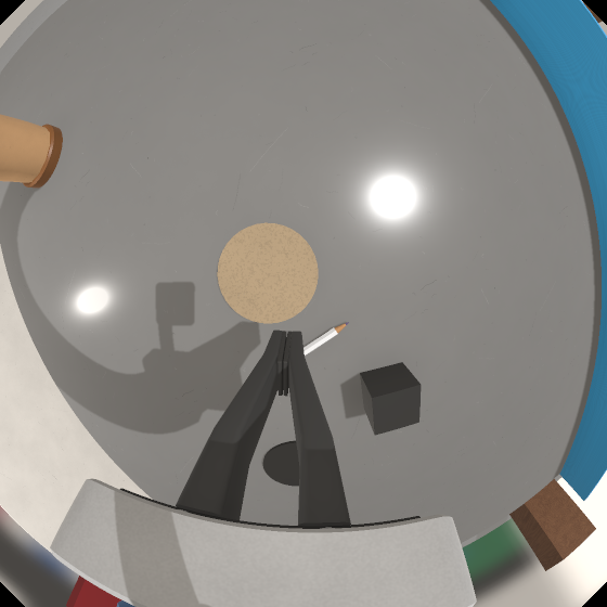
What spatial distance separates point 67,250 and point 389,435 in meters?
0.465

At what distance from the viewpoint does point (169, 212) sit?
0.214m

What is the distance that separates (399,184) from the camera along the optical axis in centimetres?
21.5

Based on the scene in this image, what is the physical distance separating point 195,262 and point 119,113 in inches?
8.35

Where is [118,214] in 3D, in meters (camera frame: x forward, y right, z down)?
(0.210, -0.195, -0.094)

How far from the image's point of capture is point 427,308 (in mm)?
245

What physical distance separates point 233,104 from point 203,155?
0.199ft

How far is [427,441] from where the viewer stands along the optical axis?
29.2cm

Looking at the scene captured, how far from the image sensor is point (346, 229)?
0.735ft

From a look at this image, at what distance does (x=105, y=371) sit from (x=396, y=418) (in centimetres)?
34.6

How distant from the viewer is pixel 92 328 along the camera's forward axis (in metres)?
0.238

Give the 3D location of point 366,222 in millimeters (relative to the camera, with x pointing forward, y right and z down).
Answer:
(223, 58, -74)

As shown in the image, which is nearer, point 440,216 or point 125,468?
point 440,216

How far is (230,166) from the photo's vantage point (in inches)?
8.11

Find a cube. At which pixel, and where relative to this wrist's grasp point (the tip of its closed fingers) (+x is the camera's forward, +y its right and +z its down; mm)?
(390, 398), offset (54, 89, 59)

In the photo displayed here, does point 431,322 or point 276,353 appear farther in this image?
point 431,322

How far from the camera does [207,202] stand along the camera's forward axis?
0.213 metres

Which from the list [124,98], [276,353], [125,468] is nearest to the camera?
[276,353]

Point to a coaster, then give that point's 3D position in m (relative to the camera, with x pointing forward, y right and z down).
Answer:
[268,273], at (0.227, -0.032, -0.027)

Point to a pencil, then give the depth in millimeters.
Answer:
[323, 338], 240 millimeters
